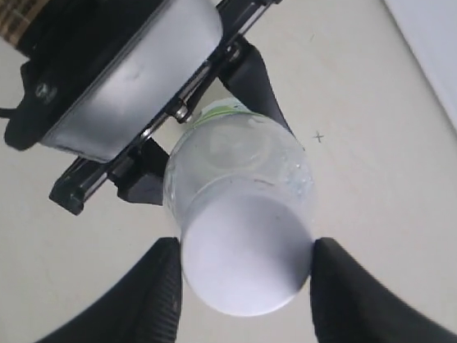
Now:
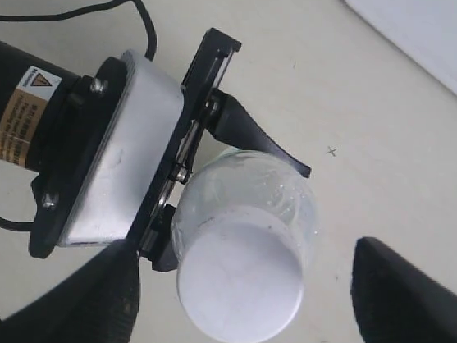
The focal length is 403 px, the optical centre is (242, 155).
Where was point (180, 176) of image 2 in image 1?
[179, 113]
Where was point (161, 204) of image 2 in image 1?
[144, 135]
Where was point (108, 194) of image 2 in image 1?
[112, 108]
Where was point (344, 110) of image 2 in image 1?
[346, 101]
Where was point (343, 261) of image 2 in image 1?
hidden
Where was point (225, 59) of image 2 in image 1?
[261, 7]
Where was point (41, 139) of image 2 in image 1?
[43, 23]
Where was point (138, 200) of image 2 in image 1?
[139, 125]
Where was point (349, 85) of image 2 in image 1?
[360, 79]
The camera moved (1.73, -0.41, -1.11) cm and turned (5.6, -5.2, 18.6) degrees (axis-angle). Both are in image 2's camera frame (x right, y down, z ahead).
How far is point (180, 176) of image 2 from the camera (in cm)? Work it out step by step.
Same point in image 1: (179, 113)
Lens distortion: small
Without the rotation = (179, 113) rotated by (-5.6, 5.2, -18.6) degrees = (212, 168)
Shift in x = 212 - 180 = 32 px
Pixels from centre = 212 - 242 = -30 px
Depth = (focal length * move right - pixels from centre * move ahead) / shift = (403 * 1.73 - (-30) * (-1.11)) / 32 = (697.19 - 33.3) / 32 = 663.89 / 32 = 20.7 cm
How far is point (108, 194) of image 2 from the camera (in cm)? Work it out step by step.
Same point in image 1: (112, 108)
Lens distortion: small
Without the rotation = (112, 108) rotated by (-5.6, 5.2, -18.6) degrees = (149, 184)
Shift in x = 149 - 108 = 41 px
Pixels from centre = 149 - 242 = -93 px
Depth = (focal length * move right - pixels from centre * move ahead) / shift = (403 * 1.73 - (-93) * (-1.11)) / 41 = (697.19 - 103.23) / 41 = 593.96 / 41 = 14.5 cm
